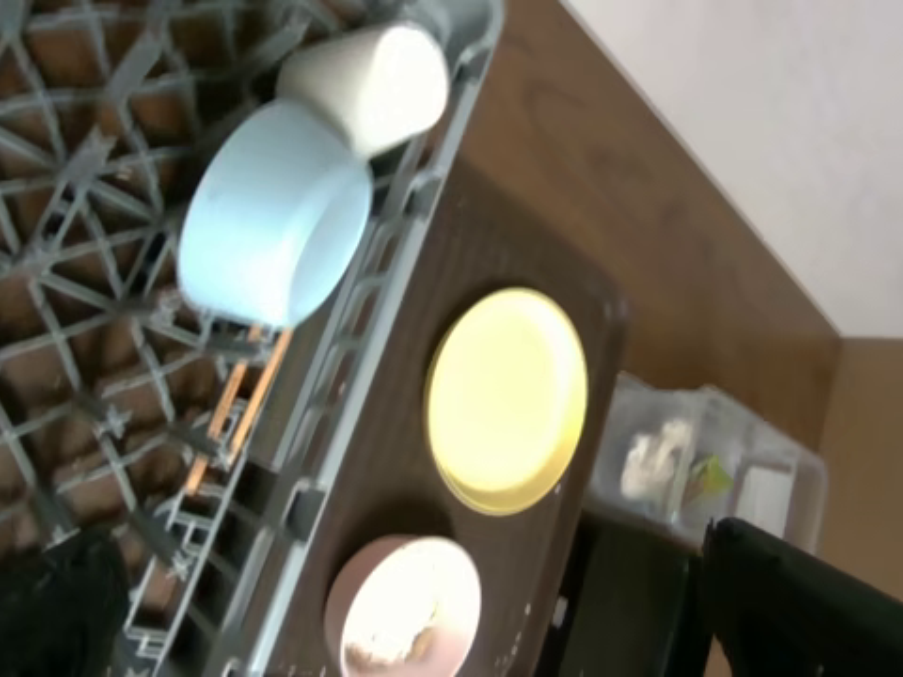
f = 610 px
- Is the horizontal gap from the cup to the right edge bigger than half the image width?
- Yes.
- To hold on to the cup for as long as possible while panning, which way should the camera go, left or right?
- Left.
